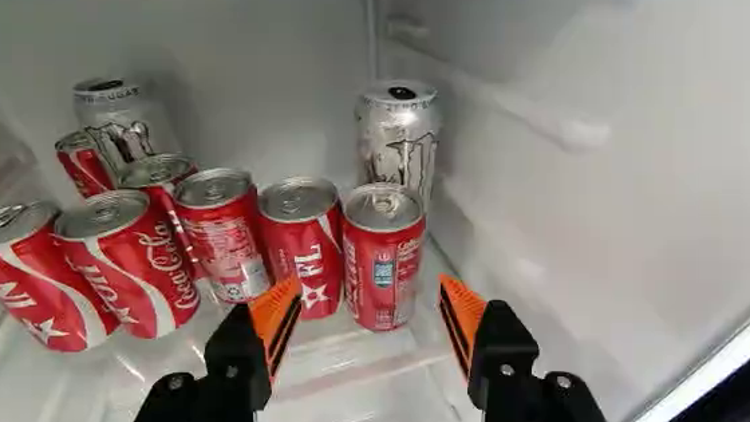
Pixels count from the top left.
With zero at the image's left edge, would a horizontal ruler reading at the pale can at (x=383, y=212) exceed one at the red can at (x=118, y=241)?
Yes
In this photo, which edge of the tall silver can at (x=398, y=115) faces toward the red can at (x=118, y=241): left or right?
Left
